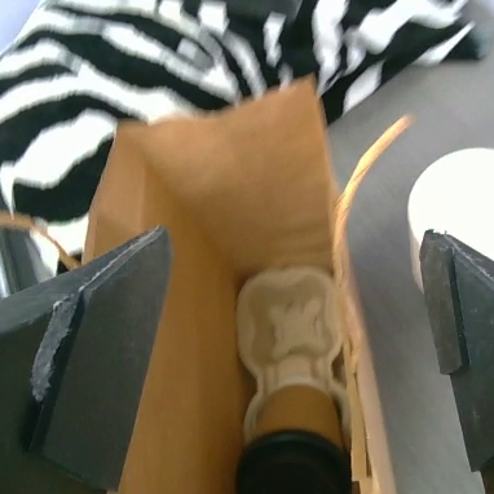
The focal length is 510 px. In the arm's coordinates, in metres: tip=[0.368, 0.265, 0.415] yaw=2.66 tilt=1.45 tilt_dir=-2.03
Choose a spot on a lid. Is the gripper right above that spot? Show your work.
Lid: at (291, 462)
Spot straight below the gripper: (376, 425)
Offset right in the picture: about -0.055 m
Offset up in the picture: about -0.039 m
Picture right, in the arm's axes = (cos(yaw), sin(yaw)) = (cos(2.66), sin(2.66)) = (-0.886, 0.463)
Picture up, in the arm's axes = (-sin(yaw), cos(yaw)) = (-0.463, -0.886)
Move = offset right * picture right + offset up * picture up = -0.055 * (-0.886, 0.463) + (-0.039) * (-0.463, -0.886) = (0.067, 0.009) m
Goal = tip + move = (0.368, 0.265) + (0.067, 0.009) = (0.435, 0.274) m
Distance to move = sqrt(0.067^2 + 0.009^2) = 0.068 m
Lined up (within 0.02 m)? 0.068 >= 0.02, so no
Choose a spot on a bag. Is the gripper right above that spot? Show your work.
Bag: at (236, 180)
Spot straight below the gripper: (376, 425)
Offset right in the picture: about -0.076 m
Offset up in the picture: about 0.130 m
Picture right, in the arm's axes = (cos(yaw), sin(yaw)) = (cos(2.66), sin(2.66)) = (-0.886, 0.463)
Picture up, in the arm's axes = (-sin(yaw), cos(yaw)) = (-0.463, -0.886)
Move = offset right * picture right + offset up * picture up = -0.076 * (-0.886, 0.463) + 0.130 * (-0.463, -0.886) = (0.007, -0.150) m
Goal = tip + move = (0.368, 0.265) + (0.007, -0.150) = (0.375, 0.115) m
Distance to move = sqrt(0.007^2 + (-0.150)^2) = 0.150 m
Lined up (within 0.02 m)? 0.150 >= 0.02, so no
